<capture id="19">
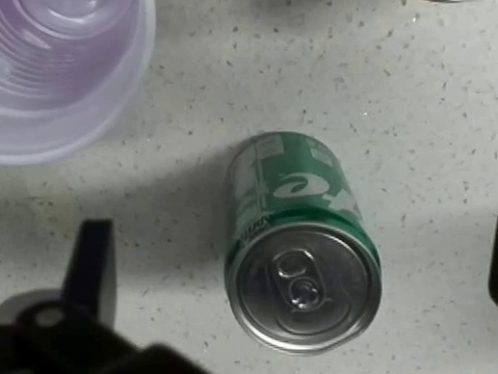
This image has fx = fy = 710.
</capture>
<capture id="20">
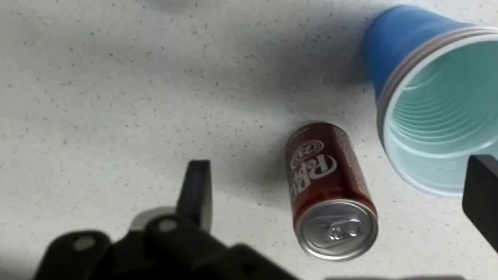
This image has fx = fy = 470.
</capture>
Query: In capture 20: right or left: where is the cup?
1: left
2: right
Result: 2
